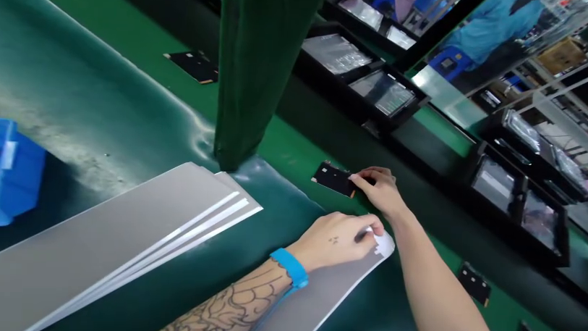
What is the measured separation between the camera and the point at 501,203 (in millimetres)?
554

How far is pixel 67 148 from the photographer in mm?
336

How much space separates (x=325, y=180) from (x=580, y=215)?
1.182 metres

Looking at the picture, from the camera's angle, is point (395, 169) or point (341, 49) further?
point (341, 49)

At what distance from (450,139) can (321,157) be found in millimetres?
495

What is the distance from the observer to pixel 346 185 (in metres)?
0.428

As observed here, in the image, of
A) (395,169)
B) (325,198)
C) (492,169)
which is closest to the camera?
(325,198)

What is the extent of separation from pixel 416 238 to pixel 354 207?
0.407 feet

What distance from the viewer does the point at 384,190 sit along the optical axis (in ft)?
1.233

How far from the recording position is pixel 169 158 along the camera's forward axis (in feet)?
1.174

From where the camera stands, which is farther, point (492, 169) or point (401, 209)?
point (492, 169)

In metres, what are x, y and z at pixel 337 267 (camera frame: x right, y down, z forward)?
(0.067, 0.210, 0.321)

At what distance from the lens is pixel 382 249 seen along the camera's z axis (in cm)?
33.9

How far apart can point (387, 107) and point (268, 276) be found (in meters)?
0.588

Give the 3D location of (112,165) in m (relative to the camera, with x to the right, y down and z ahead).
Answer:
(-0.234, 0.004, 0.333)

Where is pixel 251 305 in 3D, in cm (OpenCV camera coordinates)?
(-4.5, 19.7, 22.6)

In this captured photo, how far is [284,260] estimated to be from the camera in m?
0.266

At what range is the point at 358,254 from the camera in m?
0.273

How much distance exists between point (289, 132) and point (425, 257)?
0.355m

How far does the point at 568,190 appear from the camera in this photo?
2.156ft

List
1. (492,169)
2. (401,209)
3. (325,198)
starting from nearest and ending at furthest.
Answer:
(401,209)
(325,198)
(492,169)

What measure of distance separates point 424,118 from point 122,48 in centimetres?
73.6

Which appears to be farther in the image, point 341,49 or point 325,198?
point 341,49
